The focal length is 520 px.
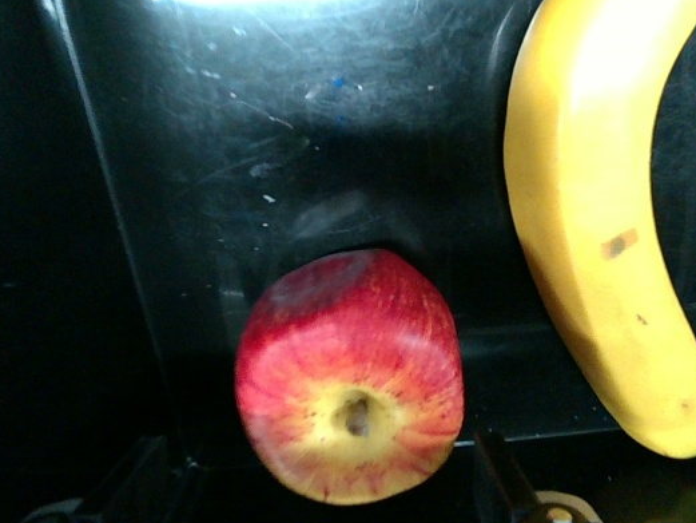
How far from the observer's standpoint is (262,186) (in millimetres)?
179

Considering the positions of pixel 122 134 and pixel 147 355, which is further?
pixel 147 355

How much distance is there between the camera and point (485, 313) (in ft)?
0.643

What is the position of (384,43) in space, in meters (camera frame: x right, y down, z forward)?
(0.011, -0.069, 0.161)

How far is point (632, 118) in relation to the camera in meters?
0.140

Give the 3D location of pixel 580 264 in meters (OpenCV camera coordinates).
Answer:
(0.069, 0.001, 0.152)

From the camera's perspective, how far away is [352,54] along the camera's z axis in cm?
16.3

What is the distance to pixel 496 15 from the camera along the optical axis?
0.519 feet

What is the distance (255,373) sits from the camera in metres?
0.141

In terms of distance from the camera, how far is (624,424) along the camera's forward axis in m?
0.185

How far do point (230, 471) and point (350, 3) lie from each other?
0.616 feet

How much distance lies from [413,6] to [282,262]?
3.78 inches

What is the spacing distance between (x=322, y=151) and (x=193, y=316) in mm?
80

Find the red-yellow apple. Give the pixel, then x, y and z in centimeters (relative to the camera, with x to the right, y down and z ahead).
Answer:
(350, 377), at (0.1, 3.0, 13.5)

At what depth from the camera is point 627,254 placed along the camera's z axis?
15.2 centimetres

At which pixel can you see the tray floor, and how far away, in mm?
[261, 125], 171 mm

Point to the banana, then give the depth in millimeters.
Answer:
[601, 190], 145 millimeters

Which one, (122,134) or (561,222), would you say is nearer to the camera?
(561,222)

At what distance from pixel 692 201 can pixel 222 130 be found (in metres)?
0.165

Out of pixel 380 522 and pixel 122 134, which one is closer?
pixel 122 134
